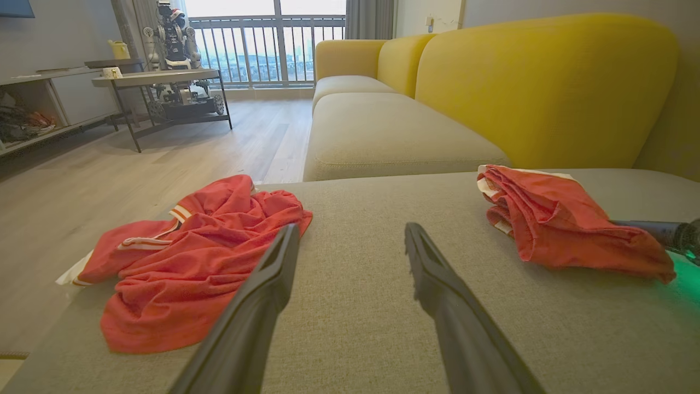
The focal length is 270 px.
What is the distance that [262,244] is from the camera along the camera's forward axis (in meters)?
0.286

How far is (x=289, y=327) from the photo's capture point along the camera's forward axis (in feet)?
0.752

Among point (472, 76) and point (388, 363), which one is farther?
point (472, 76)

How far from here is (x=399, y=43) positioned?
1.942 m

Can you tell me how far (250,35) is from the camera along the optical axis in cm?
346.5

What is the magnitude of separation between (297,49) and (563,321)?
13.606 feet

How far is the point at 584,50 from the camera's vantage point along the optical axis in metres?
0.572

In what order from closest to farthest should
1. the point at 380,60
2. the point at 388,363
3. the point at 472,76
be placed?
the point at 388,363
the point at 472,76
the point at 380,60

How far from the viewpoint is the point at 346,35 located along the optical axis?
3.341 metres

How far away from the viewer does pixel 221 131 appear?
2256 mm

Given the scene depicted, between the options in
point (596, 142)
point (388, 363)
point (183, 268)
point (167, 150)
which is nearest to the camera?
point (388, 363)

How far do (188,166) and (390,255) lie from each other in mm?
1661

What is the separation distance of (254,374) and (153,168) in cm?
187.7

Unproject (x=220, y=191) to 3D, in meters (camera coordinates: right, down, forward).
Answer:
(-0.166, -0.022, 0.337)

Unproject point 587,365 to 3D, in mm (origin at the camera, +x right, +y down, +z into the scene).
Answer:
(186, 123, 200)

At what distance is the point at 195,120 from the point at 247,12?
2.020m

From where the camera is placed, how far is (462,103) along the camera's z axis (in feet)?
3.477

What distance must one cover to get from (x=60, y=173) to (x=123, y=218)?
907 mm

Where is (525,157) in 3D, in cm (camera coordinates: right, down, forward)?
(48.4, -14.2, 73.5)

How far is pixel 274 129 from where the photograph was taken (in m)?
2.260

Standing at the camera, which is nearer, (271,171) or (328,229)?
(328,229)

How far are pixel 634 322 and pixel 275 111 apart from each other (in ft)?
10.182

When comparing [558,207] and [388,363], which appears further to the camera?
[558,207]
